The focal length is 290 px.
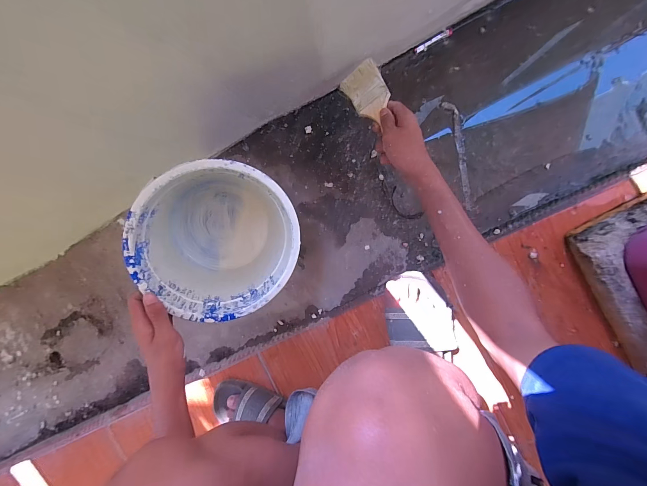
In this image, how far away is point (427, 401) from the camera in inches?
7.36

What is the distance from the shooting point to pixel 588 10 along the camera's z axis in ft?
1.833

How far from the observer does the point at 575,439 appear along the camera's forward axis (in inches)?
8.70

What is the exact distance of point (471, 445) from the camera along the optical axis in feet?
0.611

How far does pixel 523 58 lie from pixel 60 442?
1328mm

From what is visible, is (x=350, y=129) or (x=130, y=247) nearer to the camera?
(x=130, y=247)

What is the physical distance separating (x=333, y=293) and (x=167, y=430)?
1.137ft

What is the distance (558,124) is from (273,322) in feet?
2.250

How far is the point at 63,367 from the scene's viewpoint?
0.734 m

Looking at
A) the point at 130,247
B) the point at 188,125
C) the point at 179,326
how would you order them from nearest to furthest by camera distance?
1. the point at 130,247
2. the point at 188,125
3. the point at 179,326

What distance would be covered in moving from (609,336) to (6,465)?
143.6cm

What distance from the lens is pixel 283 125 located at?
22.64 inches

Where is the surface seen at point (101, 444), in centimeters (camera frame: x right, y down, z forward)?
(-52.2, 47.3, 68.8)

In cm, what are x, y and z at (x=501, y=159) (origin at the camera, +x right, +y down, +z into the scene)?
(35.2, -16.4, 57.8)

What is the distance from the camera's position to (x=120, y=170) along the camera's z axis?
21.01 inches

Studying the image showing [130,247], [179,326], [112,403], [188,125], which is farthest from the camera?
[112,403]

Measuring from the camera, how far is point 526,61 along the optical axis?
562 mm

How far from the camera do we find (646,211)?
491mm

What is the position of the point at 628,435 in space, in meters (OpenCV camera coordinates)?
(0.204, 0.129, 0.196)

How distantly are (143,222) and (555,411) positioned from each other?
0.495 m

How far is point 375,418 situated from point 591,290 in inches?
23.78

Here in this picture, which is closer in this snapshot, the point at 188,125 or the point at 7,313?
the point at 188,125

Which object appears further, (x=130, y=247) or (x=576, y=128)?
(x=576, y=128)
